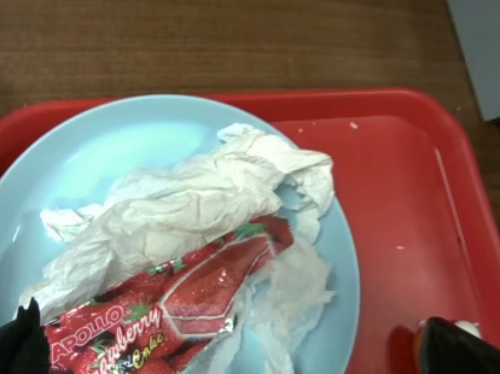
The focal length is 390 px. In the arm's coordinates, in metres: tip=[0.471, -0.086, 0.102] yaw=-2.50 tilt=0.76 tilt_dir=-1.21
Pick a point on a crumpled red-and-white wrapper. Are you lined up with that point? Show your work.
Crumpled red-and-white wrapper: at (174, 297)
Spot straight below the gripper: (182, 325)
Gap right in the picture: about -0.005 m
Gap up in the picture: about 0.012 m
Picture right, in the arm's axes = (cos(yaw), sin(yaw)) = (cos(-2.50), sin(-2.50)) = (-0.801, -0.598)
Picture up, in the arm's axes = (-sin(yaw), cos(yaw)) = (0.598, -0.801)
Move = gap right * picture right + gap up * picture up = -0.005 * (-0.801, -0.598) + 0.012 * (0.598, -0.801) = (0.011, -0.007) m
Target = tip + move = (0.471, -0.086) + (0.011, -0.007) = (0.482, -0.093) m
Length of the move = sqrt(0.011^2 + (-0.007)^2) = 0.013 m
Lined up (within 0.02 m)? 0.013 < 0.02, so yes
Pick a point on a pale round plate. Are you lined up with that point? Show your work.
Pale round plate: at (89, 163)
Spot straight below the gripper: (182, 325)
Gap right in the picture: about -0.048 m
Gap up in the picture: about 0.077 m
Picture right, in the arm's axes = (cos(yaw), sin(yaw)) = (cos(-2.50), sin(-2.50)) = (-0.801, -0.598)
Picture up, in the arm's axes = (-sin(yaw), cos(yaw)) = (0.598, -0.801)
Move = gap right * picture right + gap up * picture up = -0.048 * (-0.801, -0.598) + 0.077 * (0.598, -0.801) = (0.084, -0.033) m
Target = tip + move = (0.471, -0.086) + (0.084, -0.033) = (0.555, -0.119) m
Length of the move = sqrt(0.084^2 + (-0.033)^2) = 0.090 m
Lined up (within 0.02 m)? 0.090 >= 0.02, so no
